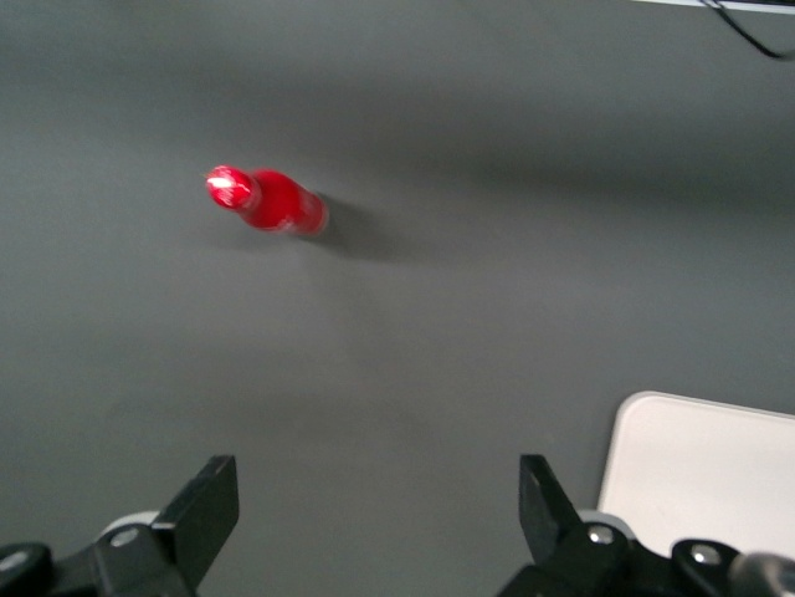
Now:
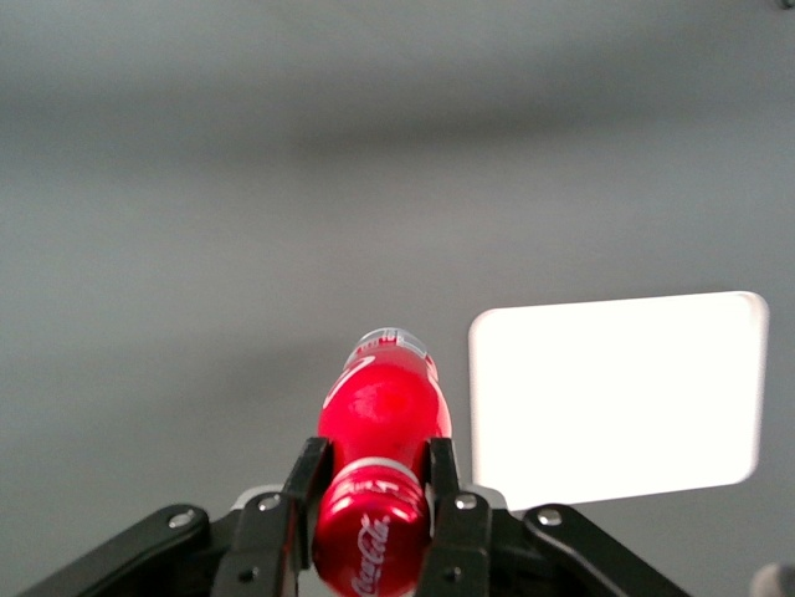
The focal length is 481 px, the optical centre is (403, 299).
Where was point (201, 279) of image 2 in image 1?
[333, 274]
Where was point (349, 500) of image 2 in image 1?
moved
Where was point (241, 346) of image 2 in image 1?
[353, 354]
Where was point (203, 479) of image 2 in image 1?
[275, 484]
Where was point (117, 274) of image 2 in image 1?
[252, 250]
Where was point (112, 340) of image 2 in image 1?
[228, 315]
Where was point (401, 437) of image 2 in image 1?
moved
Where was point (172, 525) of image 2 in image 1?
on the gripper
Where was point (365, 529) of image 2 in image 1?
moved
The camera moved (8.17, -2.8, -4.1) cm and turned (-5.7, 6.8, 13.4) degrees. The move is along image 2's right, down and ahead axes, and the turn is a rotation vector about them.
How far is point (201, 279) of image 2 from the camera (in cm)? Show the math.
Match in image 1: (333, 274)
Lens distortion: small
Without the rotation = (333, 274) rotated by (5.7, -6.8, -13.4) degrees = (263, 249)
Parallax in x = 263 − 201 = 62 px
Pixels from centre = 263 − 403 = -140 px
Depth = (focal length × move right − pixels from centre × move ahead) ÷ parallax = (481 × 8.17 − (-140) × (-4.1)) ÷ 62 = (3929.77 − 574) ÷ 62 = 3355.77 ÷ 62 = 54.1 cm
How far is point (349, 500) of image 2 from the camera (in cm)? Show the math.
Match in image 1: it moved, so can't triangulate
Depth ≈ 11.6 cm
